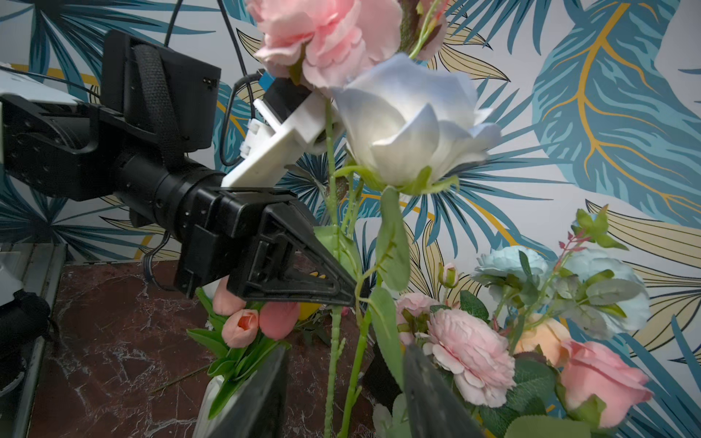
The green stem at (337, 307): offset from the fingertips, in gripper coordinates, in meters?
0.006 m to the left, then 0.042 m down, then 0.064 m forward
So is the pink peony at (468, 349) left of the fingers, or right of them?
right
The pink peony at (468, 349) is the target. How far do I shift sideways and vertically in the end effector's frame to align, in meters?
0.096 m to the right, then 0.086 m down
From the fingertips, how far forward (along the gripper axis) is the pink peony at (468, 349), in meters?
0.067 m
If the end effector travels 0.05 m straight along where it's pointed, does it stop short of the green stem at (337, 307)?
yes
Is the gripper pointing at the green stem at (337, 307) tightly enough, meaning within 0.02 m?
no
